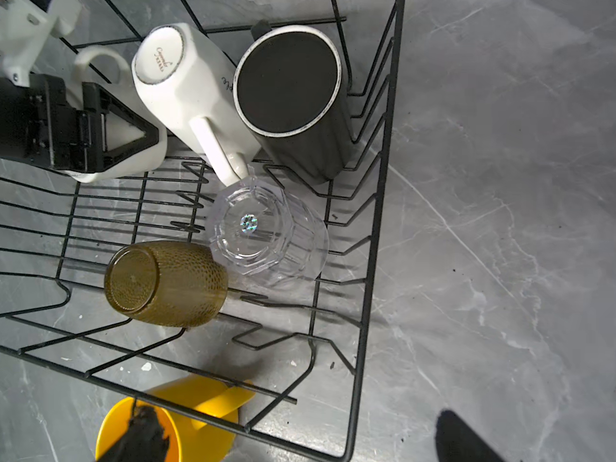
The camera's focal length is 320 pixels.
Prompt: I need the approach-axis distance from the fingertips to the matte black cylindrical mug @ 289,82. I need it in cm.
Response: 18.9 centimetres

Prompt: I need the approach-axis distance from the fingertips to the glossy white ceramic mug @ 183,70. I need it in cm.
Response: 20.2 centimetres

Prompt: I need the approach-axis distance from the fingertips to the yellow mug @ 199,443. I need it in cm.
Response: 9.9 centimetres

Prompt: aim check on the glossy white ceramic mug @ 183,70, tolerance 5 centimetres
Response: no

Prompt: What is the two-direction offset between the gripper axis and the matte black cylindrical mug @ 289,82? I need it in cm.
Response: left 0.2 centimetres / up 7.9 centimetres

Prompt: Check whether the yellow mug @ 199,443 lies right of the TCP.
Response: no

